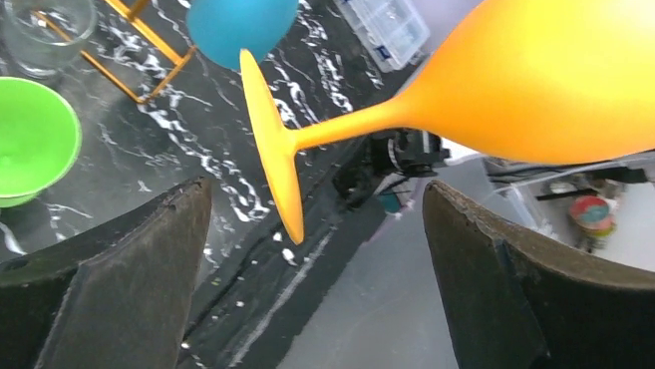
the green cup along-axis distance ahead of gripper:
5.3 inches
